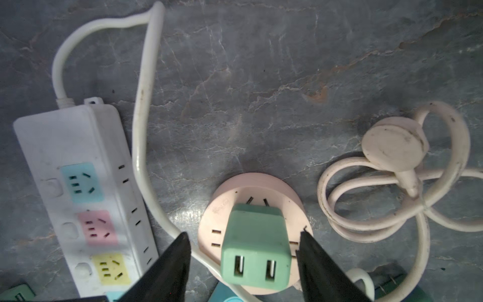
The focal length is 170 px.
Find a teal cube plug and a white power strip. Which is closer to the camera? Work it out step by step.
Teal cube plug: at (255, 248), depth ≈ 9.6 cm
White power strip: at (73, 141), depth ≈ 14.4 cm
Comparison: 9.6 < 14.4
Closer to the camera: teal cube plug
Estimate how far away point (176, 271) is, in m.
0.083
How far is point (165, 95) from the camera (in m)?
0.160
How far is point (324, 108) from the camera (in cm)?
14.8
